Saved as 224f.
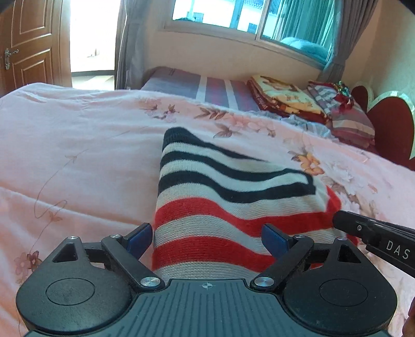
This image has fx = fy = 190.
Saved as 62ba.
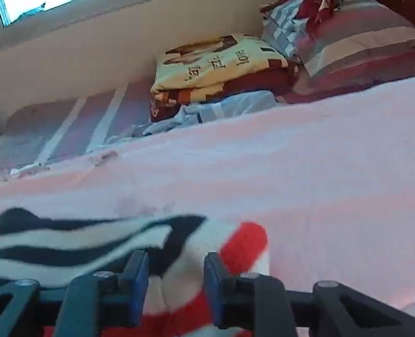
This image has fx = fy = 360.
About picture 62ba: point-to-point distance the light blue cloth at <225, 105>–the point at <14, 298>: 87 cm
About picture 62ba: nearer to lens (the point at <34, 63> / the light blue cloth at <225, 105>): the light blue cloth at <225, 105>
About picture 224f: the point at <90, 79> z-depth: 232 cm
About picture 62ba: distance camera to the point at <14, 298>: 8 cm
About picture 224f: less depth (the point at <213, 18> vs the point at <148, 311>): the point at <148, 311>
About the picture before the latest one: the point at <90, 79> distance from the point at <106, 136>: 309 cm
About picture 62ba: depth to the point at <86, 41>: 166 cm
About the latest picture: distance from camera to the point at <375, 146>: 31 cm
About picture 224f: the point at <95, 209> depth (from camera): 16 cm
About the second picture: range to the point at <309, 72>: 113 cm
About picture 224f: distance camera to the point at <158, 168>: 22 cm
